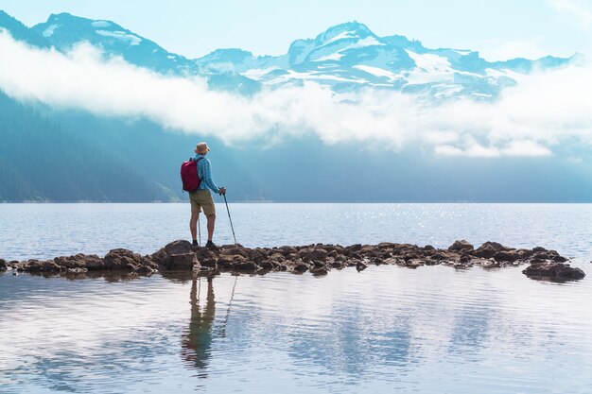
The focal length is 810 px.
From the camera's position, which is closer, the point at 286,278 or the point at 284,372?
the point at 284,372

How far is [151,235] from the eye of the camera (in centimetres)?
7600

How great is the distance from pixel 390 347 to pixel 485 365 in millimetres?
1754

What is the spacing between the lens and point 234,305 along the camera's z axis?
17734 mm

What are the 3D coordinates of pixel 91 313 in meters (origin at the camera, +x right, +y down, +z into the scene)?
(-4.08, 2.32, 16.14)

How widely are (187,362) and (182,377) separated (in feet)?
2.93

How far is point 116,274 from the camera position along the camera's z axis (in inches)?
976

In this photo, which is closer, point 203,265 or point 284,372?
point 284,372

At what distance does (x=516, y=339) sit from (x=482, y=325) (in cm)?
162

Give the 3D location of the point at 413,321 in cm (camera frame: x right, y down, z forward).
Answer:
(230, 244, 1584)

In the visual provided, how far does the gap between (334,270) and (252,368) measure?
17.1 m

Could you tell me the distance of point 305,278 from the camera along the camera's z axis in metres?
25.0

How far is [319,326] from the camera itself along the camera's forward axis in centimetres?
1515

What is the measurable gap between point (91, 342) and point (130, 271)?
12795 mm

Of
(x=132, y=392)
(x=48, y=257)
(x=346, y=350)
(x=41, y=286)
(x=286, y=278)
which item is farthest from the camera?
(x=48, y=257)

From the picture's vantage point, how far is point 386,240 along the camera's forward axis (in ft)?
246

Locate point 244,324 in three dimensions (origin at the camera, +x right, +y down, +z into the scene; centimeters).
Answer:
(-96, 238, 1512)

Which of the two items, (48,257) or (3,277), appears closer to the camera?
(3,277)

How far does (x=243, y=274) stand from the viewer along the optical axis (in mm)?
25594

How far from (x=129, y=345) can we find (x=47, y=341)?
54.4 inches

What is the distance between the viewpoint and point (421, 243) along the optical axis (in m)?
70.6

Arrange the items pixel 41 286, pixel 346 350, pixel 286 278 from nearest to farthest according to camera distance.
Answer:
1. pixel 346 350
2. pixel 41 286
3. pixel 286 278

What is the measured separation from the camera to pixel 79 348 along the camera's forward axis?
12711mm
